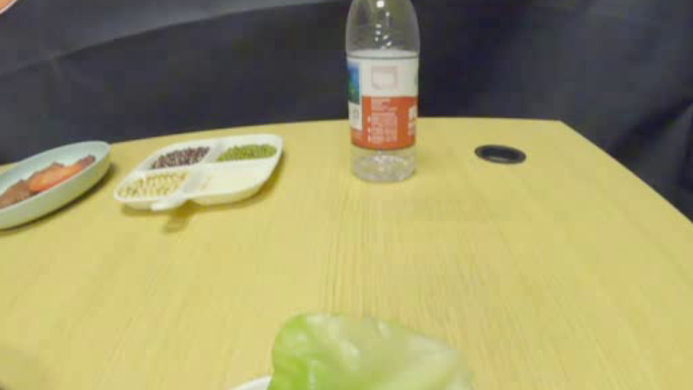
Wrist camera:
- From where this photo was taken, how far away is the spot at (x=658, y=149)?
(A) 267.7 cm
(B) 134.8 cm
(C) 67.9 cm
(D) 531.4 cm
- (C)
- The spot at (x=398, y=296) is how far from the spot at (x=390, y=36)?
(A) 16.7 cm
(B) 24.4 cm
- (B)
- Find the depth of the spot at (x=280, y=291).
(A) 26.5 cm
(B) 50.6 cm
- (A)
